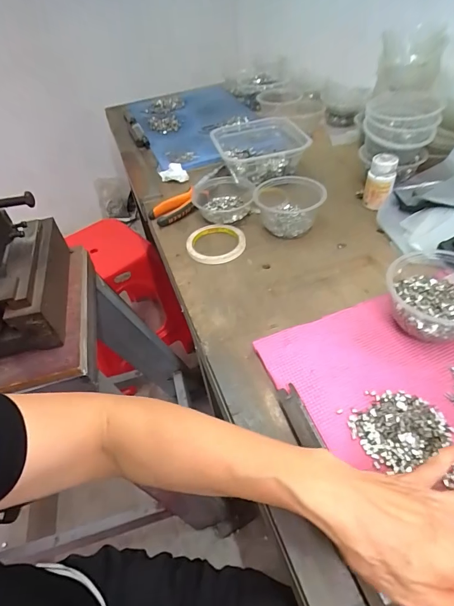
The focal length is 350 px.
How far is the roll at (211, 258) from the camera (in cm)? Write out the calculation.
Opposite edges: (186, 245), (246, 245)
Real span ≈ 10.1 cm
Apparent span = 246 − 186 = 60 px
Depth = focal length × real span / apparent span = 350 × 10.1 / 60 = 58.9 cm
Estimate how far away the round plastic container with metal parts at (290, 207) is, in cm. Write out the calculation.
Opposite edges: (253, 198), (326, 198)
Real span ≈ 12.5 cm
Apparent span = 326 − 253 = 73 px
Depth = focal length × real span / apparent span = 350 × 12.5 / 73 = 59.9 cm
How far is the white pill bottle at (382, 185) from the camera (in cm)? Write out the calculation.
Opposite edges: (387, 153), (374, 211)
Real span ≈ 10.0 cm
Apparent span = √((387 − 374)² + (211 − 153)²) = 59 px
Depth = focal length × real span / apparent span = 350 × 10.0 / 59 = 59.3 cm
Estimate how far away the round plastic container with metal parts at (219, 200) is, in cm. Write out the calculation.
Opposite edges: (191, 200), (252, 200)
Real span ≈ 11.2 cm
Apparent span = 252 − 191 = 61 px
Depth = focal length × real span / apparent span = 350 × 11.2 / 61 = 64.3 cm
